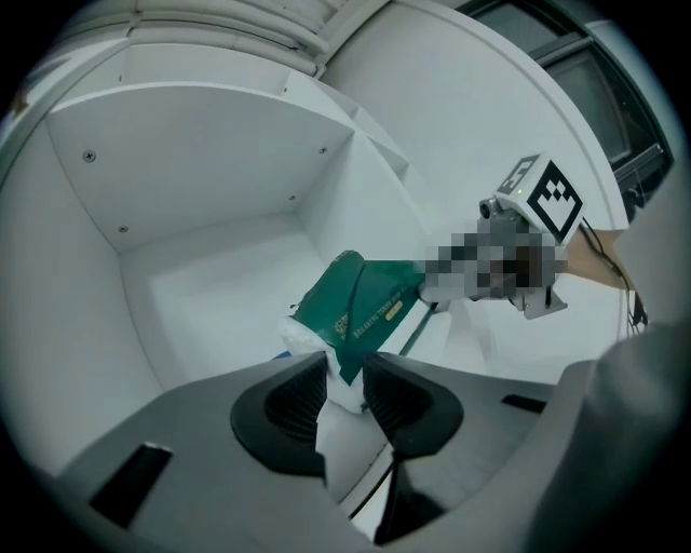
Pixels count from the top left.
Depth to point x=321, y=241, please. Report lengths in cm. 37.2 centimetres
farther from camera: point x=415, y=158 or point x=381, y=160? point x=415, y=158
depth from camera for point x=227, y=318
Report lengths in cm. 22.9 centimetres
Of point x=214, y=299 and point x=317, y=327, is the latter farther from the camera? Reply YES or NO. NO
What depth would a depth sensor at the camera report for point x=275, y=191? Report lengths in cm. 28.1 centimetres
